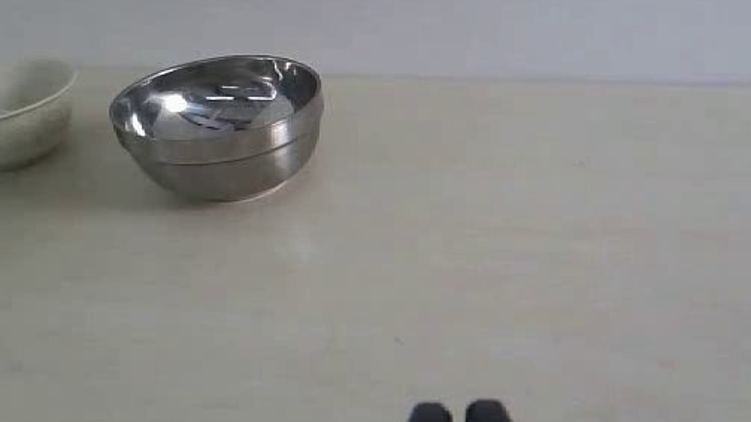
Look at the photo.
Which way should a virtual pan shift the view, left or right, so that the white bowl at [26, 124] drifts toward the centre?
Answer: left
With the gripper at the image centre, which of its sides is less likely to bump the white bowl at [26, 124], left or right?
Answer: right
